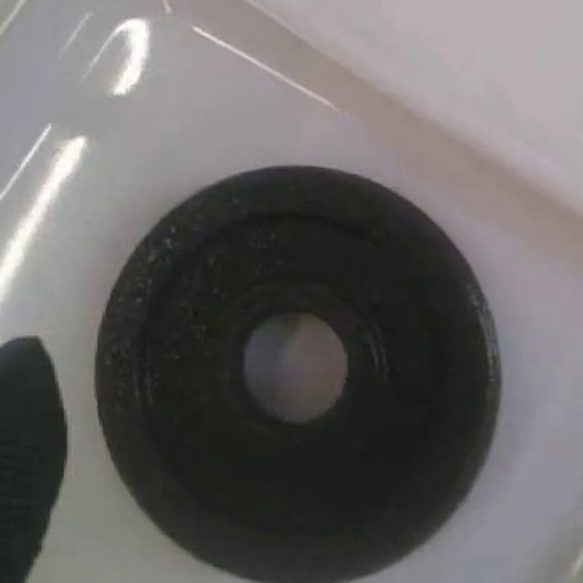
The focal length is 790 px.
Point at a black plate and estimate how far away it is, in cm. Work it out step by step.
Position in the image: (411, 411)
Edges: (96, 376), (499, 376)
Size in pixels = 499 - 96 = 403 px
True size ~ 9.2 cm
Depth = focal length * true size / size in pixels = 790 * 9.2 / 403 = 18.0 cm
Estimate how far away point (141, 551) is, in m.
0.185
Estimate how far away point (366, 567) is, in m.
0.168
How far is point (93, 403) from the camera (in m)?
0.190
